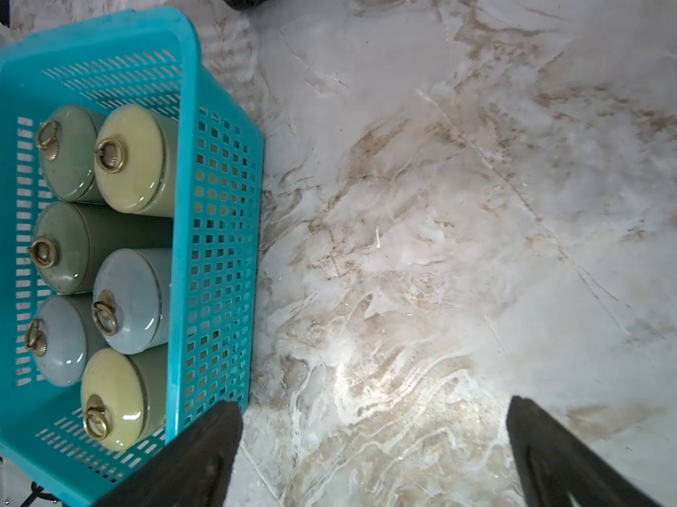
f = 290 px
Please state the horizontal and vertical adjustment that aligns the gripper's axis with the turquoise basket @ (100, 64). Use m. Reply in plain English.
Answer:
The sideways and vertical offset from the gripper's axis to the turquoise basket @ (100, 64) is 0.213 metres to the left and 0.111 metres up.
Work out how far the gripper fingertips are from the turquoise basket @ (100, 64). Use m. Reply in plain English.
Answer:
approx 0.306 metres
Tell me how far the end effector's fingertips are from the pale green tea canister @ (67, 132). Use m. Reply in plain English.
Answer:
0.333 metres, roughly.
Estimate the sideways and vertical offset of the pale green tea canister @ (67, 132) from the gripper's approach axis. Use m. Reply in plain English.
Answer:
Move 0.264 metres to the left and 0.065 metres up.
